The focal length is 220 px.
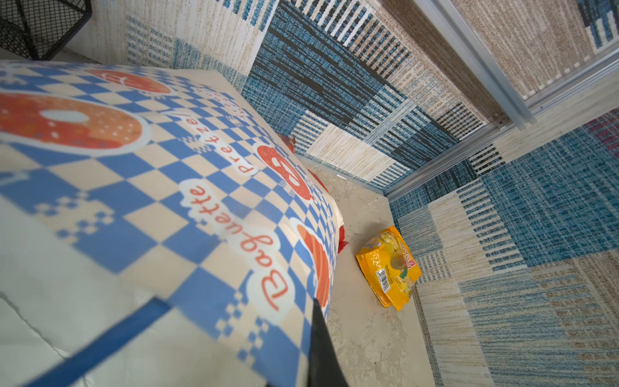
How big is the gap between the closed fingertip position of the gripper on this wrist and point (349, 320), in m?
0.401

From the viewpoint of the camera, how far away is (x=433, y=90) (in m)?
0.480

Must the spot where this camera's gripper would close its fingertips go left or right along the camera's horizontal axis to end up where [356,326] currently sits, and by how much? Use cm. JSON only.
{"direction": "right", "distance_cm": 10.3}

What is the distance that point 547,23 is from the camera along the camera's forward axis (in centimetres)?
37.5

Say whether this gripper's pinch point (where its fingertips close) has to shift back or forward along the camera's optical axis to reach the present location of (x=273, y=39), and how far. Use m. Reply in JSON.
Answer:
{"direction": "forward", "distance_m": 0.296}

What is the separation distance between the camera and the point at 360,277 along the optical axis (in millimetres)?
504

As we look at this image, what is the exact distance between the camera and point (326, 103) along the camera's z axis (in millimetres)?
496

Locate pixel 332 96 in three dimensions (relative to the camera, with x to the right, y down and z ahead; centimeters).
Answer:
(5.9, -19.6, 48.4)

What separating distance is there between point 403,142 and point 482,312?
41.8 centimetres

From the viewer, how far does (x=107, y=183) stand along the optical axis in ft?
0.204

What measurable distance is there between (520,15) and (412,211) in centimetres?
47.9

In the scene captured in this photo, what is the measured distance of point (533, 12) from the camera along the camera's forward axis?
362 mm

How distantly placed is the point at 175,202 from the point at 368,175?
0.684 m

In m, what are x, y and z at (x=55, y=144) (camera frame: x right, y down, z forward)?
(-0.074, -0.013, 0.064)

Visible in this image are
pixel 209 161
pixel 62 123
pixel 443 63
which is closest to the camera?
pixel 62 123

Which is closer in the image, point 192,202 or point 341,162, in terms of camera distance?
point 192,202

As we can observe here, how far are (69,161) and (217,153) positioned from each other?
5.8 centimetres

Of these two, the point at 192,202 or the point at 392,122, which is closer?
the point at 192,202

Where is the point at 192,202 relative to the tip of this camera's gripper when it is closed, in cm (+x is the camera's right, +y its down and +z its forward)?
(-3.8, -4.7, -1.9)

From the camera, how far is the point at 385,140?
595 millimetres

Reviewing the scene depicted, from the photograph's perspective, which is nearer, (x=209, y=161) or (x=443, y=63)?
(x=209, y=161)

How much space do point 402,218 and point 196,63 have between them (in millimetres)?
691

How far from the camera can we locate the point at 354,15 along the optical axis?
0.365 meters

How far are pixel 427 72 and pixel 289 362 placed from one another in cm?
53.8

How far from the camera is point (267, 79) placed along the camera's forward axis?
446 mm

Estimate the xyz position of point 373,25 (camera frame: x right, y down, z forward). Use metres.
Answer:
(0.117, -0.269, 0.377)

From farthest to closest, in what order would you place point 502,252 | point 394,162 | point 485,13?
point 394,162 > point 502,252 > point 485,13
